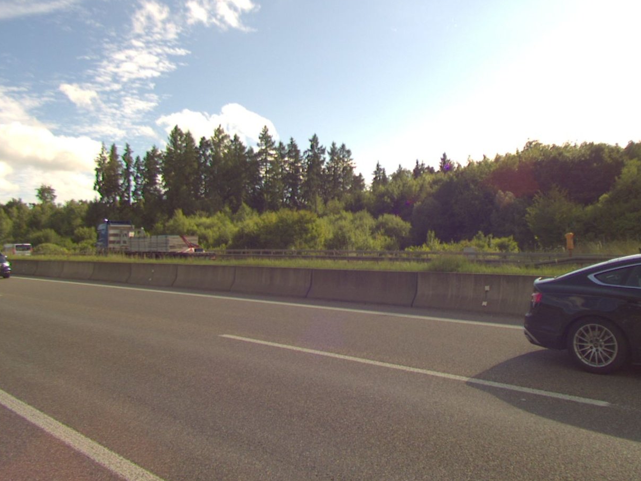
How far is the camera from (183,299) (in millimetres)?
15371

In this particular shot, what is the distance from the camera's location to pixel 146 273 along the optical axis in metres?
21.1

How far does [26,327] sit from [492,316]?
856cm

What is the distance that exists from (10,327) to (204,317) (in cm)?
349

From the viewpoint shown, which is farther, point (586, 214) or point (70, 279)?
point (586, 214)

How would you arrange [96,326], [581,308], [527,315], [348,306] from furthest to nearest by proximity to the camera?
[348,306], [96,326], [527,315], [581,308]

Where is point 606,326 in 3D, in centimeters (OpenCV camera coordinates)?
(307, 90, 547)

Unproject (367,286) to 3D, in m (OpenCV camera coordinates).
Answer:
(1.18, 1.11, 13.15)

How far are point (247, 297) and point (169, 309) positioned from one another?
2872 mm

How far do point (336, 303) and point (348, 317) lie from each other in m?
2.70

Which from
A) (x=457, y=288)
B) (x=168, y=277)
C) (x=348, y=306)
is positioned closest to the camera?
(x=457, y=288)

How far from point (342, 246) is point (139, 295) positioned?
96.5ft

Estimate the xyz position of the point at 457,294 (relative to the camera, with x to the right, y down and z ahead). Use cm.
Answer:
(299, 114, 1128)

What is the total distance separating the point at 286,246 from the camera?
50270 millimetres

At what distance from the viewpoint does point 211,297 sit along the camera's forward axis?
15791 millimetres

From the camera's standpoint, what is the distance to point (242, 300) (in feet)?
48.1

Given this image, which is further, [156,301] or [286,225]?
[286,225]

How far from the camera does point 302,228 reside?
165 feet

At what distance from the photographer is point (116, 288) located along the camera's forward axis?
65.3ft

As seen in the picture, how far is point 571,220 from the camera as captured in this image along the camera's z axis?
138ft

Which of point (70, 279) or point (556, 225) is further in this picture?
point (556, 225)

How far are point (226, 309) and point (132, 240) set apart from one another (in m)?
40.2

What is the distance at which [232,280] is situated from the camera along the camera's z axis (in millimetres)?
17067
